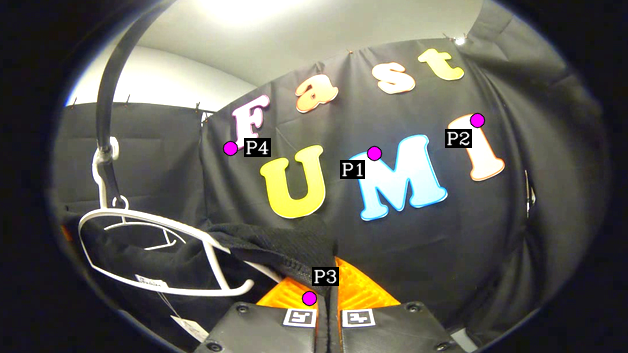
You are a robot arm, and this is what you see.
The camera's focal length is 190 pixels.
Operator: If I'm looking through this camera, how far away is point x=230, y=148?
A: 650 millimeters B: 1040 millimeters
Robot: B: 1040 millimeters
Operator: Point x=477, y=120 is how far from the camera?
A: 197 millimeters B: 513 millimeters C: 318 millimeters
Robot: B: 513 millimeters
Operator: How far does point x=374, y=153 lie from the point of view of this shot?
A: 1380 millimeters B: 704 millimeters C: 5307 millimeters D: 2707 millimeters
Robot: B: 704 millimeters
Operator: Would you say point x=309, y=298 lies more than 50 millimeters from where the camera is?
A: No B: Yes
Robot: B: Yes
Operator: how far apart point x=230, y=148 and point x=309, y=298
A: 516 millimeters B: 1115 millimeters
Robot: B: 1115 millimeters
